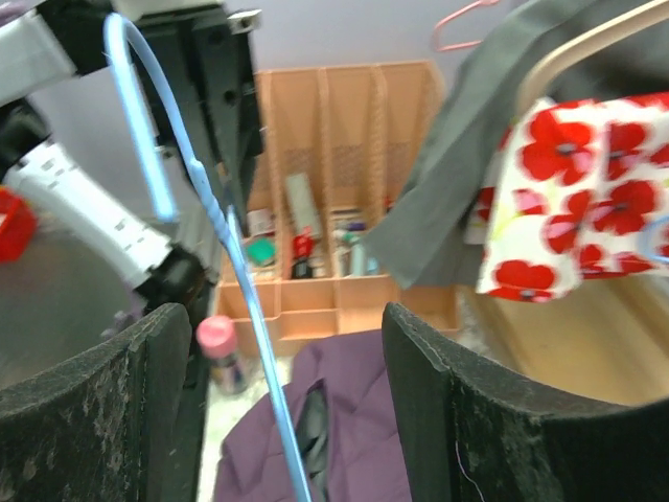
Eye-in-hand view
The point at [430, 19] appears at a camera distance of sixty-six centimetres.
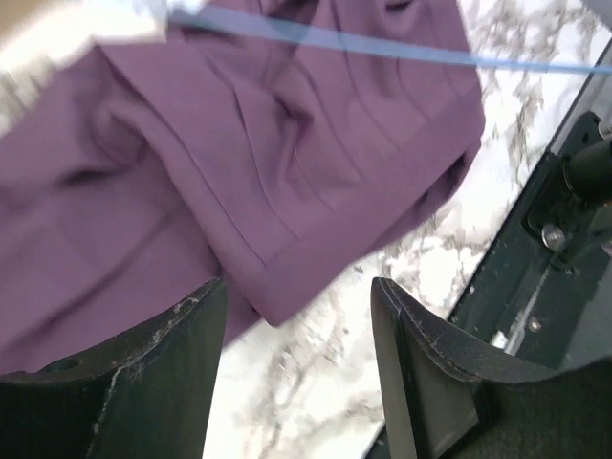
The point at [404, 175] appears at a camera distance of thirty-four centimetres.
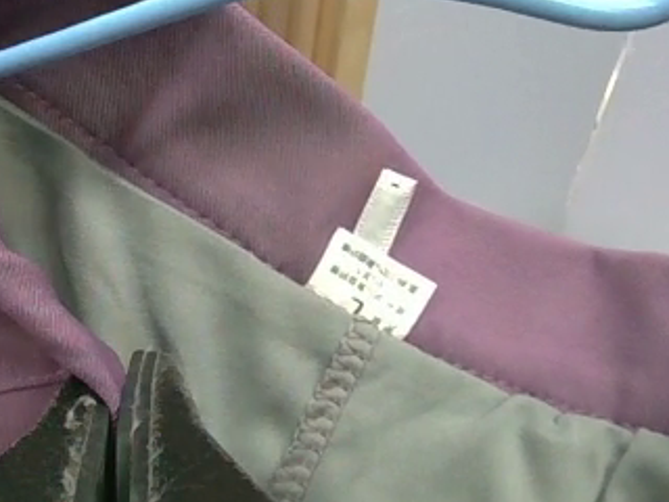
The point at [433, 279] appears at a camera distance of twenty centimetres.
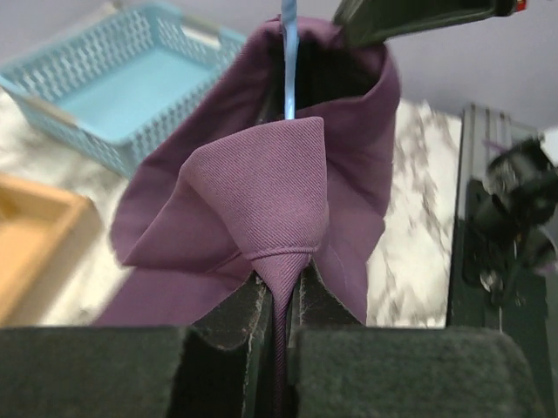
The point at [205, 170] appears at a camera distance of twelve centimetres.
